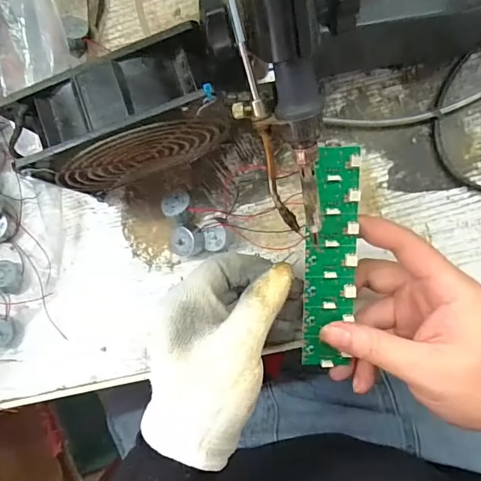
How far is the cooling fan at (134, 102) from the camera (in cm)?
27.9
